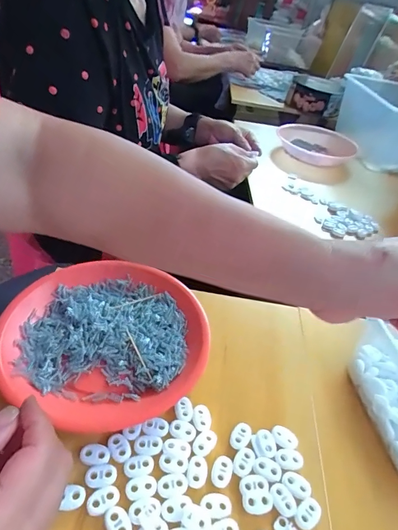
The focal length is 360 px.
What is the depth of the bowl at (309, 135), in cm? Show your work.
Edges: (276, 132), (356, 154)
Physical size: about 20.5 cm
Size in pixels = sqrt((356 - 276)^2 + (154 - 132)^2) = 83 px
Depth = focal length * physical size / size in pixels = 360 * 20.5 / 83 = 88.9 cm
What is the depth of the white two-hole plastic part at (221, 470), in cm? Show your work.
Edges: (225, 456), (217, 488)
Physical size: about 2.6 cm
Size in pixels = sqrt((225 - 217)^2 + (488 - 456)^2) = 33 px
Depth = focal length * physical size / size in pixels = 360 * 2.6 / 33 = 28.4 cm
